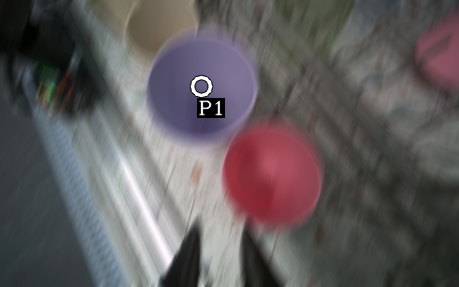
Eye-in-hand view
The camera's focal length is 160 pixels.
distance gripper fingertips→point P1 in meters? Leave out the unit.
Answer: 0.143
